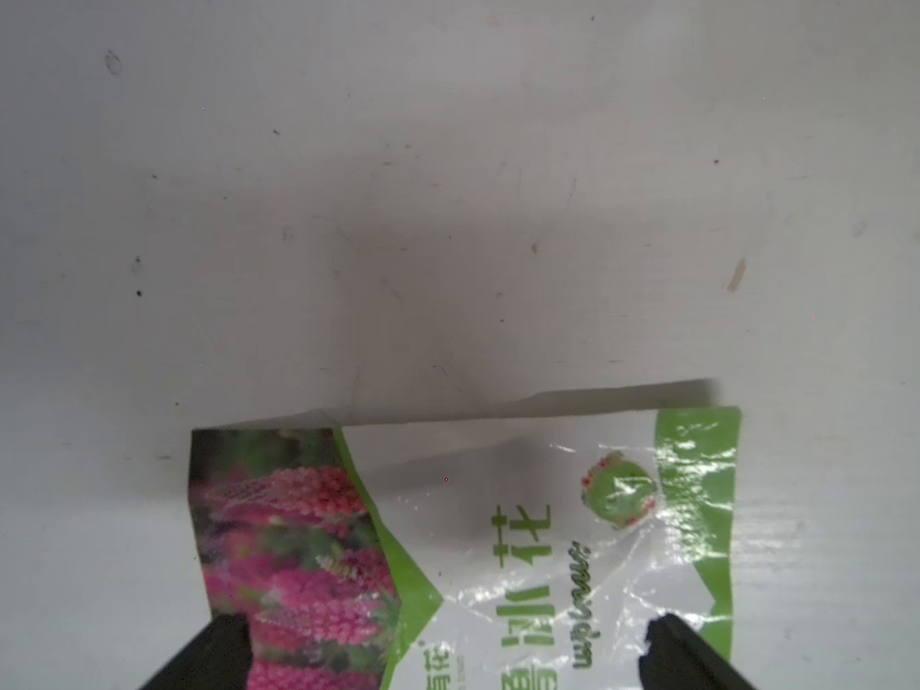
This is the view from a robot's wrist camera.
Query: How much more must the gripper move forward for its fingers to be level with the seed bag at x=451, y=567 (millimeters)?
Result: 31 mm
Query: Can you confirm the jaws are lined up with the seed bag to within 29 mm?
Result: yep
